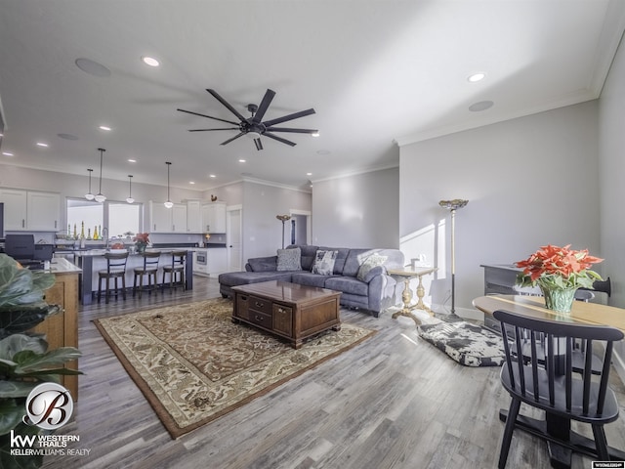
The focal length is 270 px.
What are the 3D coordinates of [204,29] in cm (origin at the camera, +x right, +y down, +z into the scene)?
(-91, -172, 224)

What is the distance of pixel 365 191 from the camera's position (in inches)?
269

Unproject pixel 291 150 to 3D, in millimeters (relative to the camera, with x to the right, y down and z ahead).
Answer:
(-425, -1690, 5383)

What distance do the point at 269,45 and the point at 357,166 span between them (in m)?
4.46

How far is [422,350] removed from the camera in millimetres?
2895

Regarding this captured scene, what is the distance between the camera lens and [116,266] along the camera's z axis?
16.8 feet

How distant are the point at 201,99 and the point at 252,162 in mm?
2863

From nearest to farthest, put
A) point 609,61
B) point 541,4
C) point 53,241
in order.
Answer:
point 541,4 < point 609,61 < point 53,241

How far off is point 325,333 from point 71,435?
7.72 feet

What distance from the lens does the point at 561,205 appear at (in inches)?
133

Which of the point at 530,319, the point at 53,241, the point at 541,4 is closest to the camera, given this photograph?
the point at 530,319

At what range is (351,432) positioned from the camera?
1.69 metres

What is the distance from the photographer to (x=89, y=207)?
7.13 metres

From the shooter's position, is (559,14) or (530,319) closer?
(530,319)

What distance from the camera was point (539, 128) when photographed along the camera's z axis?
3.53 metres

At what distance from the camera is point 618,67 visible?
2.35m

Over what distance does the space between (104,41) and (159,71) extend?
0.49 metres

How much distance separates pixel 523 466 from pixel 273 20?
3.40 metres

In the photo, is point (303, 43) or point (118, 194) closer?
point (303, 43)

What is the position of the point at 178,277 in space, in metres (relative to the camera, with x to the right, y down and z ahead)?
(-3.29, 1.06, 6.51)

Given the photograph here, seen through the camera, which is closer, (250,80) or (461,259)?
(250,80)

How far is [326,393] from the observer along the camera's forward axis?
82.7 inches

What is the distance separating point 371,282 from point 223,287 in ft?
9.20
